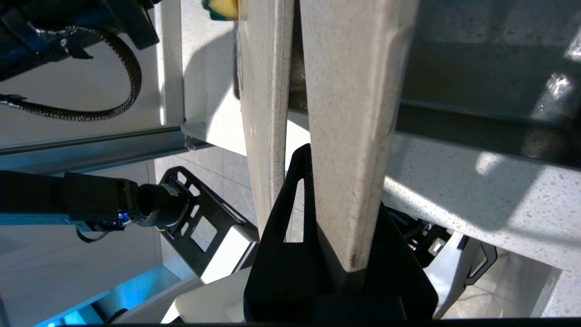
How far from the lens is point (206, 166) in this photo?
209.1cm

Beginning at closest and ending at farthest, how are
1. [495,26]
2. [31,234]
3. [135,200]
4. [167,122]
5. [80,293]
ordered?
[495,26]
[135,200]
[167,122]
[31,234]
[80,293]

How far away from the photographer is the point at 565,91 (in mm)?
411

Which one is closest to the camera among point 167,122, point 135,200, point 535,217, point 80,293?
point 535,217

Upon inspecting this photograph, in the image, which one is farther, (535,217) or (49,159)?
(49,159)

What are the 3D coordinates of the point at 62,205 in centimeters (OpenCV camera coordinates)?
(-33.8, 6.2, 43.3)

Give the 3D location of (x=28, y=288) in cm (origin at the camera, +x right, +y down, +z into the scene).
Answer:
(-194.2, 92.6, 216.6)

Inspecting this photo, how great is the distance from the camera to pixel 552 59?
41.2 centimetres

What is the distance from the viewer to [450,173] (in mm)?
332

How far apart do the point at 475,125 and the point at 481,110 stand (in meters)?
0.09

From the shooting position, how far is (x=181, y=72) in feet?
2.01

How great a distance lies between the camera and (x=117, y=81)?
558mm

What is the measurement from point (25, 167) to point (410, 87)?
27.45 inches

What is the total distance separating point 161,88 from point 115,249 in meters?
2.46

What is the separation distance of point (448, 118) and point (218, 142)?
41.5cm

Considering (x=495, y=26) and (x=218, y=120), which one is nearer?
(x=495, y=26)

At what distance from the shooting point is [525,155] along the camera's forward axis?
298 millimetres

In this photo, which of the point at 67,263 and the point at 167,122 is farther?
the point at 67,263

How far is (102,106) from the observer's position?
55.6 cm

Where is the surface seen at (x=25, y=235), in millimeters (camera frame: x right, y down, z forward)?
(-1827, 490, 2010)

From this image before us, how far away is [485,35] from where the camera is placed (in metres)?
0.45

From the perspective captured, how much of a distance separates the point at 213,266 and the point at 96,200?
24.3 cm

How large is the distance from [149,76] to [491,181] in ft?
1.99
